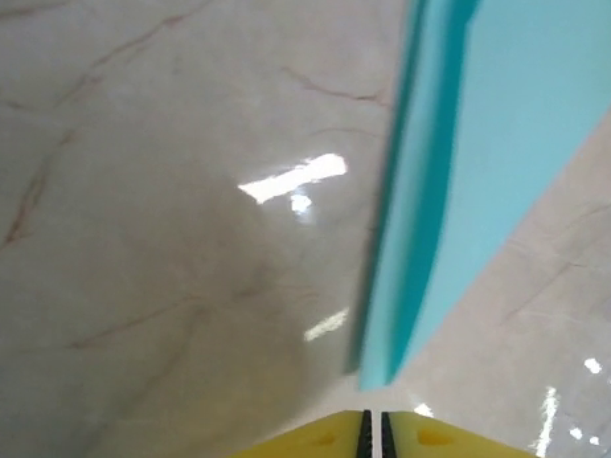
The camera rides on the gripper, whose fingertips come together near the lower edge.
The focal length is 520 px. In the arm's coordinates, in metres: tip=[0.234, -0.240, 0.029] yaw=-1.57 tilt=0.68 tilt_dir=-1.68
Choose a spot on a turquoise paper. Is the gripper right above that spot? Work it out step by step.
Turquoise paper: at (530, 33)
Where the gripper would land: (334, 394)
Offset right in the image ~ 0.043 m
Offset up in the image ~ 0.063 m
Image right, in the arm's axes = (cos(yaw), sin(yaw)) = (cos(-1.57), sin(-1.57)) = (0.001, -1.000)
Image up, in the arm's axes = (-sin(yaw), cos(yaw)) = (1.000, 0.001)
Move = offset right * image right + offset up * image up = 0.043 * (0.001, -1.000) + 0.063 * (1.000, 0.001) = (0.063, -0.043) m
Target = tip + move = (0.234, -0.240) + (0.063, -0.043) = (0.297, -0.283) m
Length of the move = sqrt(0.063**2 + (-0.043)**2) = 0.076 m
Lined up (within 0.02 m)? 0.076 >= 0.02, so no
